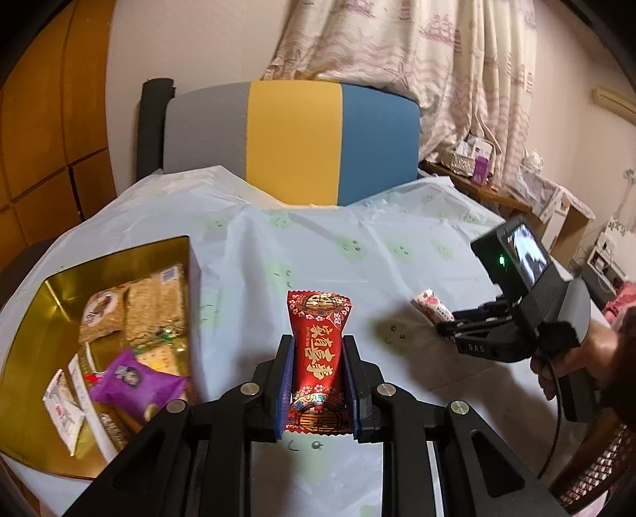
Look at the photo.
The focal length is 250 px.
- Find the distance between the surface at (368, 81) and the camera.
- 31.2in.
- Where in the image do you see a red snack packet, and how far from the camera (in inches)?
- (318, 338), 4.4in
